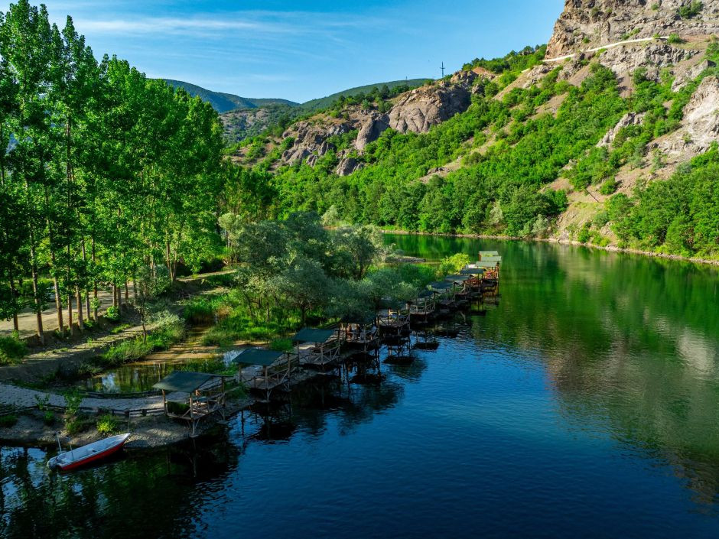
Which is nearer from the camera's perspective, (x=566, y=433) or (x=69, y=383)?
(x=566, y=433)

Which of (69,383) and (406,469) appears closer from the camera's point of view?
(406,469)

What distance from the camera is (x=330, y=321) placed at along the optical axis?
206 ft

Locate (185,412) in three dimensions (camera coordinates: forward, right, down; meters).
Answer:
(36.92, -11.67, 9.73)

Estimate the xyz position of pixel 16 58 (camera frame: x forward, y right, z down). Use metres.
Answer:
(41.87, -25.41, -15.77)

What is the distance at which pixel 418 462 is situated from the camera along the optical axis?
32.3m

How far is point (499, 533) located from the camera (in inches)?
997

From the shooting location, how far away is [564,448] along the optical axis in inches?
1294

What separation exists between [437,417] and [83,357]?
30.3 metres

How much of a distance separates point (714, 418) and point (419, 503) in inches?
941

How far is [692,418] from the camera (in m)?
36.1

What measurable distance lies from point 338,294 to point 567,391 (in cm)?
2706

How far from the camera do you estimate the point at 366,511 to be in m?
27.7

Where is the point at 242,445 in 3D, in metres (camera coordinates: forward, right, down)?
(35.57, -7.59, 11.65)

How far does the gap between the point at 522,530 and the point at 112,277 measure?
41.9 meters

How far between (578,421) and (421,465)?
13.0m

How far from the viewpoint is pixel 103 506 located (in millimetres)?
28453

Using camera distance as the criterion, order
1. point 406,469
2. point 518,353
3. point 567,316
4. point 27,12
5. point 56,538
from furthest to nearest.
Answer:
point 567,316 → point 518,353 → point 27,12 → point 406,469 → point 56,538

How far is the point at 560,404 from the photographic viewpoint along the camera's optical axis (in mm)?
39458

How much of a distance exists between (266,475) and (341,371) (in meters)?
19.4

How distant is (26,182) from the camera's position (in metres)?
44.8

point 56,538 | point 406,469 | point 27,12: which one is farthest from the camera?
point 27,12

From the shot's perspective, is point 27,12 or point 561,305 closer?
point 27,12
